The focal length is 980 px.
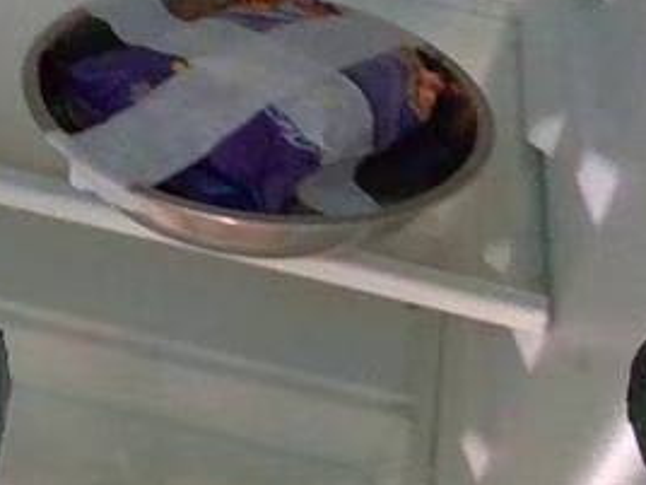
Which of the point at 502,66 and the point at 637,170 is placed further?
the point at 502,66

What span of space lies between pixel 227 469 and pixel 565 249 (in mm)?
264

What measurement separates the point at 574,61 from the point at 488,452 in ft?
0.50

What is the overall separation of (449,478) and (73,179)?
0.730ft

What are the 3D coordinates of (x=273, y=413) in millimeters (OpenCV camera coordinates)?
(-29, 97, 551)

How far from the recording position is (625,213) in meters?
0.28

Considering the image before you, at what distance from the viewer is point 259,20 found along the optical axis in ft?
1.23

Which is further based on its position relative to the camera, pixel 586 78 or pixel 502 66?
pixel 502 66

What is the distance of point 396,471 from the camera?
52.2 centimetres

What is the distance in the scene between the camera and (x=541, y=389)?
324 millimetres

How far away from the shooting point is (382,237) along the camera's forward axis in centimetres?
32.6

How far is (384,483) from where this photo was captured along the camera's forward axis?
51.4 cm

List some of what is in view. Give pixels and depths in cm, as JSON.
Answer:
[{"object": "taped bowl", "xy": [261, 109], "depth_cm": 32.7}]

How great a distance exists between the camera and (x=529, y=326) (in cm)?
33.0

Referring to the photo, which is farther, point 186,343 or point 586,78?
point 186,343

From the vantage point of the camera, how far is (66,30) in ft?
1.17

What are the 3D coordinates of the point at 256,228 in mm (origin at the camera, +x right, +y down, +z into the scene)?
(-21, -4, 295)

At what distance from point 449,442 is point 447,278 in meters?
0.16
